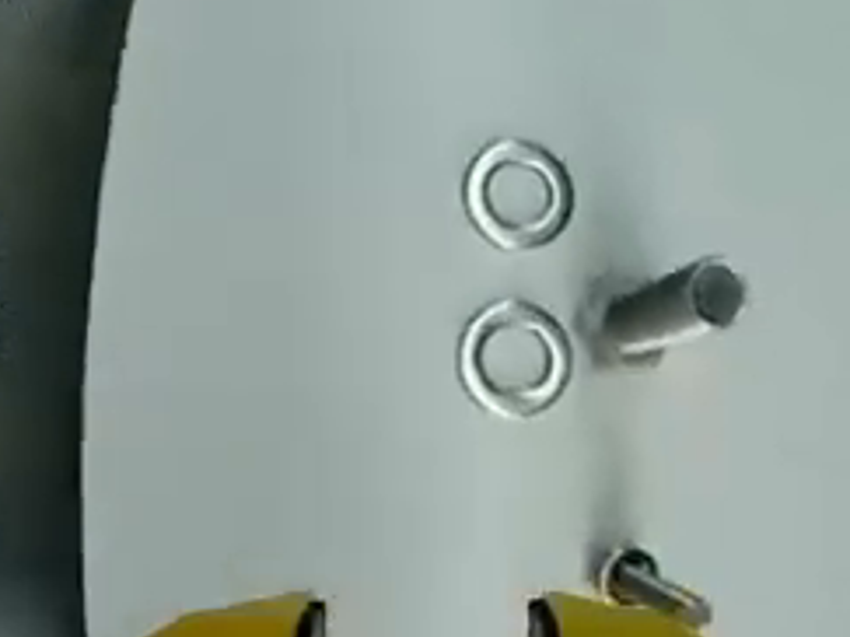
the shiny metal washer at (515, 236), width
0.036 meters.
